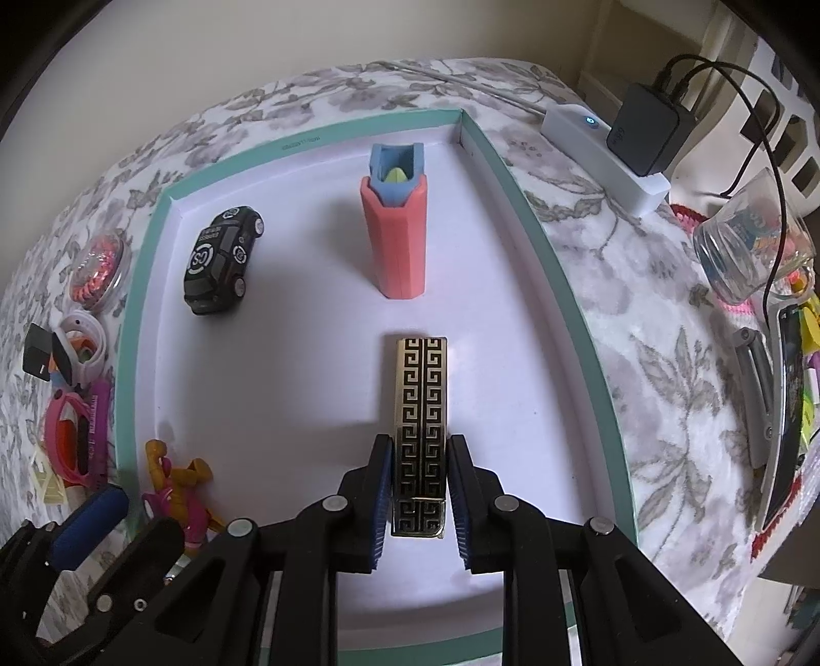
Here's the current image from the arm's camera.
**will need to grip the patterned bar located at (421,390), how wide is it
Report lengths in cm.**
2.0 cm.

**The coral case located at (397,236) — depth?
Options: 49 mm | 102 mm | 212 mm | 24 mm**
102 mm

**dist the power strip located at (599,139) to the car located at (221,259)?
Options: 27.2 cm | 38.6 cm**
27.2 cm

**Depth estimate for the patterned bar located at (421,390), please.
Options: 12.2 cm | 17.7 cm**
12.2 cm

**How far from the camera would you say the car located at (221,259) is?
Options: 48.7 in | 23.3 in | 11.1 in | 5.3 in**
5.3 in

